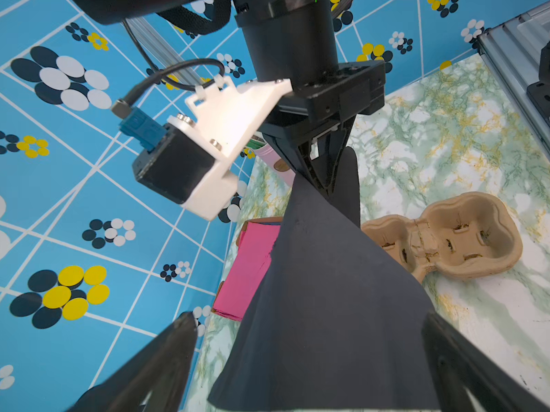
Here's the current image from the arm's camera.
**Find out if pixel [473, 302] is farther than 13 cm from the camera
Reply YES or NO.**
YES

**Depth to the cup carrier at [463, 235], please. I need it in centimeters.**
31.3

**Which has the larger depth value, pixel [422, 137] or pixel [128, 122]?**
pixel [422, 137]

